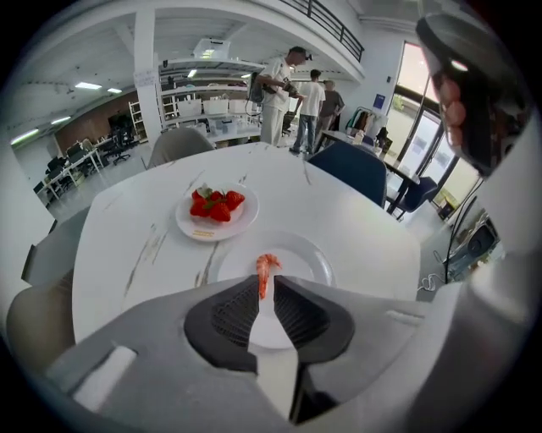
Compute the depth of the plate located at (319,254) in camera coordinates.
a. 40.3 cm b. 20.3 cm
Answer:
b
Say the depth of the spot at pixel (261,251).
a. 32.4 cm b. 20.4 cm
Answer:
b
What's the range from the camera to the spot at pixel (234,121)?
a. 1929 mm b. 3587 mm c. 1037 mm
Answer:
a
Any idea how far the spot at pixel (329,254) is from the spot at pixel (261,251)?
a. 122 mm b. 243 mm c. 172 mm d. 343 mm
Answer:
a
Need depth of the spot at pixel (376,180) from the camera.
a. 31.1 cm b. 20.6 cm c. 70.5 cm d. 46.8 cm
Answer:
d
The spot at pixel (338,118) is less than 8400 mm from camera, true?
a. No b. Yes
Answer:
b
